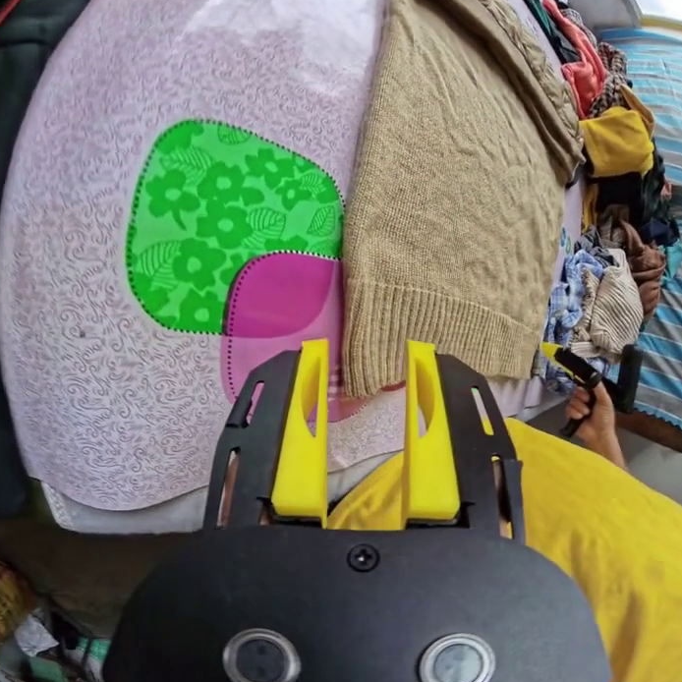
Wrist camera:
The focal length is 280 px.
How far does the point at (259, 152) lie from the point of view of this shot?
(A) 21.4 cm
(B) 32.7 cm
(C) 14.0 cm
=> C
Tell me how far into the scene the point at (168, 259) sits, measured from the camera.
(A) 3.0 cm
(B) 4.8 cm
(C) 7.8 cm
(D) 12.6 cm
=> D
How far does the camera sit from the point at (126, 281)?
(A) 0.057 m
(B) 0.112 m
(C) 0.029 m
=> B
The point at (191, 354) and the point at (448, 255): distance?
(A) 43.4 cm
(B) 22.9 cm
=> B
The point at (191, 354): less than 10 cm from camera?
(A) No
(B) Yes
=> A
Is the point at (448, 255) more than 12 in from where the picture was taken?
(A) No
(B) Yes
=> A
